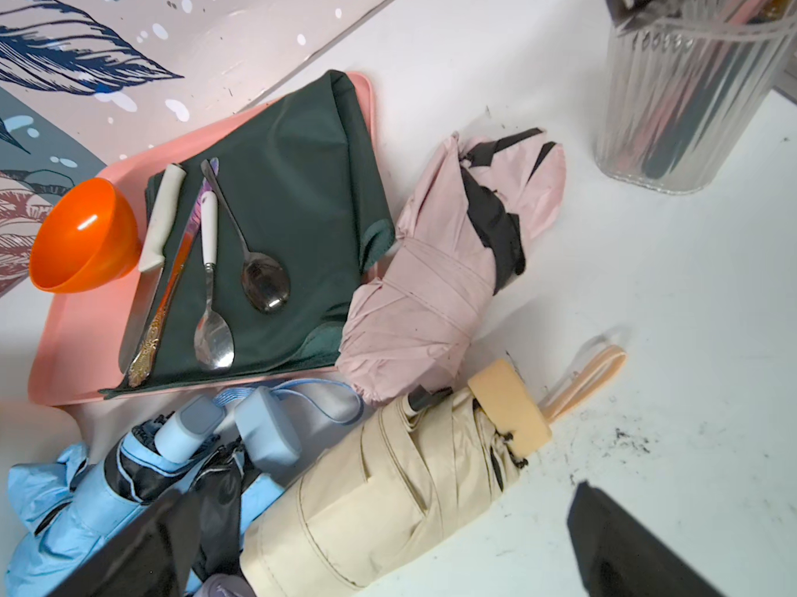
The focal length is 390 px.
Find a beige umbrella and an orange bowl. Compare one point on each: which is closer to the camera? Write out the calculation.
Beige umbrella: at (352, 530), depth ≈ 19.1 cm
Orange bowl: at (82, 236), depth ≈ 40.0 cm
Depths: 19.1 < 40.0
Closer: beige umbrella
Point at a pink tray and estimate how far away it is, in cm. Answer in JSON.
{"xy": [73, 349], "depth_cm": 40.0}
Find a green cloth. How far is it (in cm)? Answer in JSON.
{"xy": [303, 182], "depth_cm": 34.1}
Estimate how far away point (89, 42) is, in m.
0.398
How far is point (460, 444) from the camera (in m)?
0.191
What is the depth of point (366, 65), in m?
0.393
